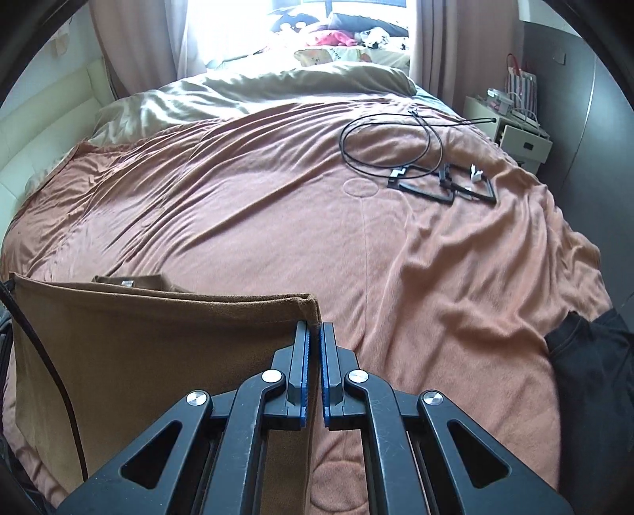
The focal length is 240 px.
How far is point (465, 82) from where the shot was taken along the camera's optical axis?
901 millimetres

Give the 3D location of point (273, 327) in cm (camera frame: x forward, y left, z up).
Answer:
(13.3, 2.3, -3.3)

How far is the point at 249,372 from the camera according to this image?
0.14 m

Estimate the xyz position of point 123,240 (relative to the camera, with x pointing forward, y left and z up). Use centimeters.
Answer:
(34.9, 34.7, 4.8)

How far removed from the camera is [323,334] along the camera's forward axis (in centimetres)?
10.8

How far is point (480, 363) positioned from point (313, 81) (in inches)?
31.87

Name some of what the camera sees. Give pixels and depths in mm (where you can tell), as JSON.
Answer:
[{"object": "black garment", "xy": [594, 380]}, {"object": "T-shirt", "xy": [159, 349], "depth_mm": 136}]

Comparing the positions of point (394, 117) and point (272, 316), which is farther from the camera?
point (394, 117)

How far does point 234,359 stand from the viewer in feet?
0.45

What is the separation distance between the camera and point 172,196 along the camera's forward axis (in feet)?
1.28

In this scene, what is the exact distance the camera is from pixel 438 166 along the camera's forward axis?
382 mm

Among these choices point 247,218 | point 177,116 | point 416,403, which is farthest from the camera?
point 177,116

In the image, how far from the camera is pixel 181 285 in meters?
0.28

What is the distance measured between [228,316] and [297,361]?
0.06 m

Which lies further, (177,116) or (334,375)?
(177,116)

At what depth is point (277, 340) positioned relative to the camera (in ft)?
0.44

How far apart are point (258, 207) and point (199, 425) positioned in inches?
13.05

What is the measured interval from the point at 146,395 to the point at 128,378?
20mm
